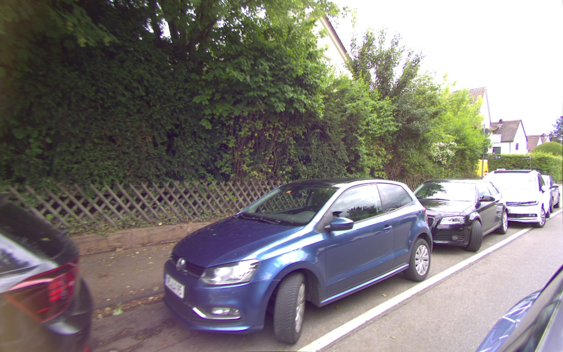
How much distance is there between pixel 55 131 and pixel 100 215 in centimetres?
144

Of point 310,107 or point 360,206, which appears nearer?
point 360,206

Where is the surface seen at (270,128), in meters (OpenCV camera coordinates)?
(-0.16, -0.99, 6.72)

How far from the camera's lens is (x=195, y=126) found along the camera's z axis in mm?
5859

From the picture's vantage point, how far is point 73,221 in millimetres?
4621

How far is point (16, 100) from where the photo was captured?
4.17 meters

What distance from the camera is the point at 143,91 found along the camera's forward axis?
17.0 ft

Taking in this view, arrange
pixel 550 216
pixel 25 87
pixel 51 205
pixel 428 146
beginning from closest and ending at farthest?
pixel 25 87 → pixel 51 205 → pixel 550 216 → pixel 428 146

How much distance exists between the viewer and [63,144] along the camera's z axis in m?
4.49

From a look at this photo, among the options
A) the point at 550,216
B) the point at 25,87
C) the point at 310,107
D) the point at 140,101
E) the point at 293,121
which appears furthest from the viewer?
the point at 550,216

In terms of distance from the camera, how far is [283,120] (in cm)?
698

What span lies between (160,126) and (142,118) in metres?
0.39

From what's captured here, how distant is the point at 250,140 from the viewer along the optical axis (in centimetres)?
694

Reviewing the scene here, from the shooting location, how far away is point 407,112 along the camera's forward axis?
33.8 feet

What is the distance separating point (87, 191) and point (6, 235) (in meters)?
1.11

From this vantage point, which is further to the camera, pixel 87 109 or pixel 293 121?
pixel 293 121

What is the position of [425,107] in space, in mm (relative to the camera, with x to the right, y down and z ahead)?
(5235, -2218, 10325)

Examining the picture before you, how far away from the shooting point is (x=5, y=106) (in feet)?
13.5

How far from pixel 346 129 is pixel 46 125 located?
7.47 meters

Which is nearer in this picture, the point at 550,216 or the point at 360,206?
the point at 360,206

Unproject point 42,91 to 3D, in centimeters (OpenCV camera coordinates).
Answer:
(-344, -114, 426)

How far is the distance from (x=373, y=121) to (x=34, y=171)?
28.5ft

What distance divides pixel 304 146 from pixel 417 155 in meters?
7.51
